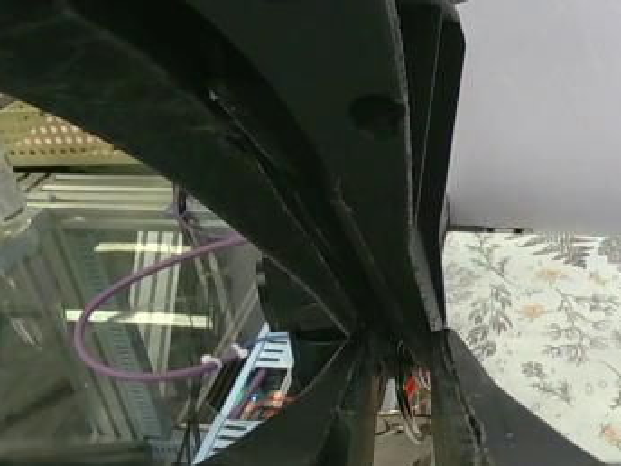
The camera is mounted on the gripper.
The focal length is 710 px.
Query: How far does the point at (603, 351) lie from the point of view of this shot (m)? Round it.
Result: Depth: 0.53 m.
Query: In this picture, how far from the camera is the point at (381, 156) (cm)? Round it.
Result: It's about 11 cm away.
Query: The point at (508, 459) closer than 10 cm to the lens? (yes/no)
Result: yes
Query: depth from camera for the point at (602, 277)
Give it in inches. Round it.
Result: Close to 24 in.
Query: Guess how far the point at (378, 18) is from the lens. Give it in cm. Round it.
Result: 8 cm or so.
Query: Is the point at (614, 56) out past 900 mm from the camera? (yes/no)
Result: no
